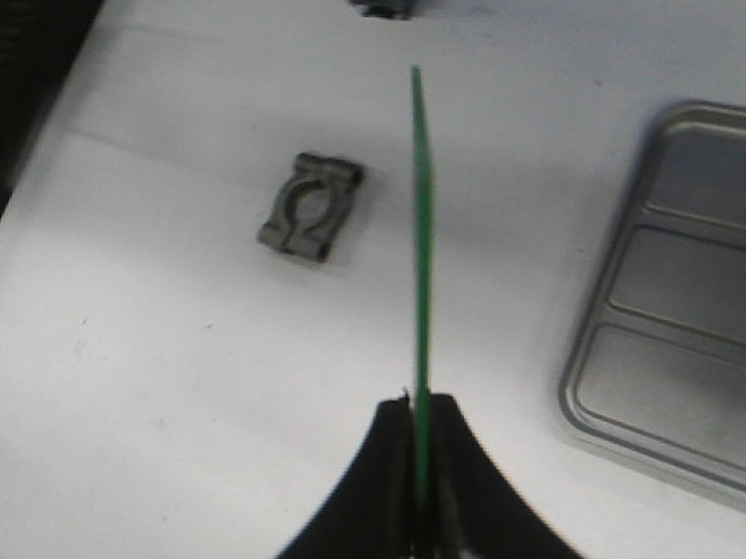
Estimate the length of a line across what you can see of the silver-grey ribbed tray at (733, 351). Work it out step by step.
Real size ≈ 14.7 cm
Opposite edges: (699, 101), (699, 476)
Size in pixels = 476 - 101 = 375 px
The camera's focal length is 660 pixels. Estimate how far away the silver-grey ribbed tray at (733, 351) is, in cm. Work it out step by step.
Distance from the camera = focal length · real size / size in pixels = 660 · 14.7 / 375 = 25.9 cm
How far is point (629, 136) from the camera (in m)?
0.29
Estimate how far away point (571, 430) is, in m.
0.27
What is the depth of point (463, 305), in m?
0.30
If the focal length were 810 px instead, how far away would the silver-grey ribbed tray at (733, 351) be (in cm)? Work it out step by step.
Distance from the camera = focal length · real size / size in pixels = 810 · 14.7 / 375 = 31.8 cm
